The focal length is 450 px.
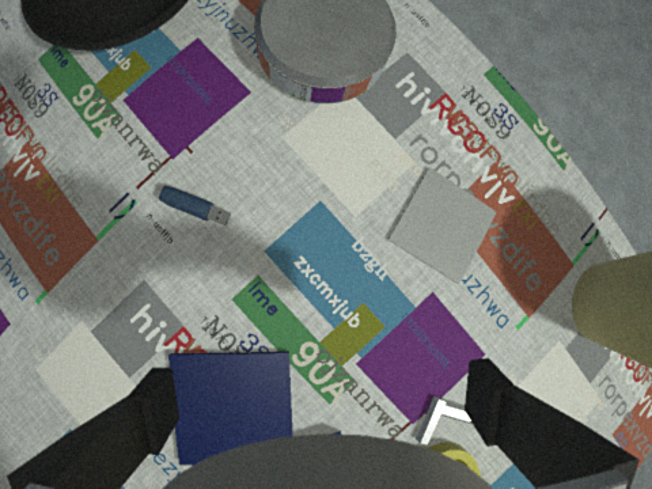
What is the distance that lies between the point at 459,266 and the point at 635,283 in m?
0.109

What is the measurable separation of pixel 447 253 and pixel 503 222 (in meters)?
0.046

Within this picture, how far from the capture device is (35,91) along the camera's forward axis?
25.6 cm

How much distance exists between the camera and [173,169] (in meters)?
0.262

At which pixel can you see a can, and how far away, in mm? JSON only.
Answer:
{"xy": [323, 46], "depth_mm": 238}

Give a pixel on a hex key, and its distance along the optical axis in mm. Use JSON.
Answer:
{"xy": [435, 414], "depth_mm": 260}

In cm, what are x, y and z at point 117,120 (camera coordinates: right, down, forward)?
(-13.4, -8.1, 26.1)

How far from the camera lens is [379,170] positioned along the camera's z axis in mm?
273

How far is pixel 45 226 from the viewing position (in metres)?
0.253

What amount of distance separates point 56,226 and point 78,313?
5.8 cm

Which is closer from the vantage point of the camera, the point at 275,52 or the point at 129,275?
the point at 275,52

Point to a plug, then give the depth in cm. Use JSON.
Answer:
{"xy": [193, 205], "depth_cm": 25.0}

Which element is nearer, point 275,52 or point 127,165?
point 275,52

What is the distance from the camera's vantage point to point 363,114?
27.4 centimetres

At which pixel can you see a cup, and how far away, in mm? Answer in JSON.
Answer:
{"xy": [639, 306], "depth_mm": 200}

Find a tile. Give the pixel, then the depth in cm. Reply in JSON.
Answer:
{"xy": [230, 401], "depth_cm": 25.2}

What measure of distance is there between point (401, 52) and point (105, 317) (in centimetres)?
25.8

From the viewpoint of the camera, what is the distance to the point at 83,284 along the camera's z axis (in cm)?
25.4

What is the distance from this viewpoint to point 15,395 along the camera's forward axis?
0.803ft

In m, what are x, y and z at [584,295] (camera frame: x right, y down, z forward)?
(0.173, 0.034, 0.264)

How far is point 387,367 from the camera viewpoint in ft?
0.877
